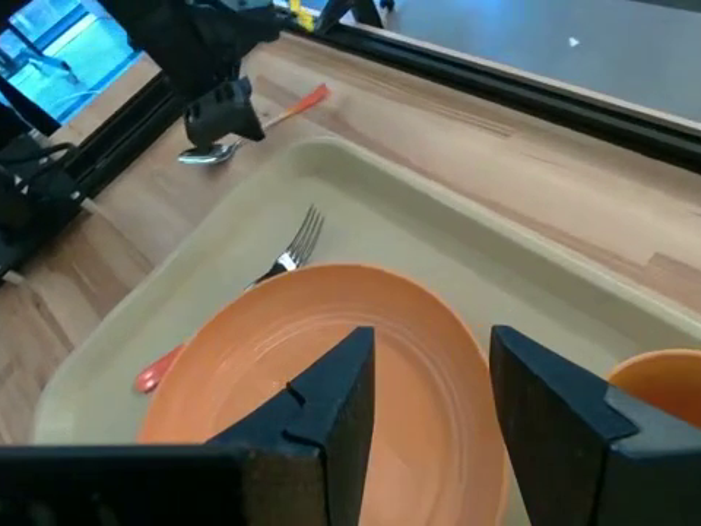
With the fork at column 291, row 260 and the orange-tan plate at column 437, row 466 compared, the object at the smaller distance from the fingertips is the orange-tan plate.
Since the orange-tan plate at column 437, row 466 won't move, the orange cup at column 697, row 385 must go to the left in the image to meet it.
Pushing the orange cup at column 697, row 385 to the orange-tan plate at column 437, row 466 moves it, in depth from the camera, farther
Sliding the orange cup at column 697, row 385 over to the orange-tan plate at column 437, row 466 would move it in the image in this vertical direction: down.
